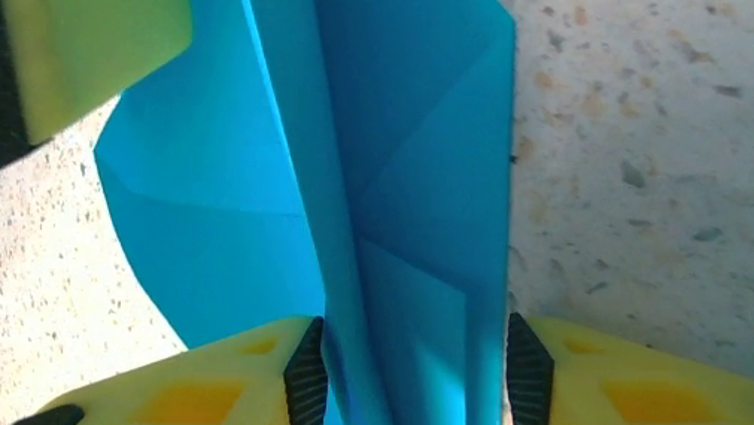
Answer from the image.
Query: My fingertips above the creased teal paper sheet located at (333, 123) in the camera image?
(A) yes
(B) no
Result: B
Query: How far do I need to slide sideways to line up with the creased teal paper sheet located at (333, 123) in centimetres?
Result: Left: 1.6 centimetres
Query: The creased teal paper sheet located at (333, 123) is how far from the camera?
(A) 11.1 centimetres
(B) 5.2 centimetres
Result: A
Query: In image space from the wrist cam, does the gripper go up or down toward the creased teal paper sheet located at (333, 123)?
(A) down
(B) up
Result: B
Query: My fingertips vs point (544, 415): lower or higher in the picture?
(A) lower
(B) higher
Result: B
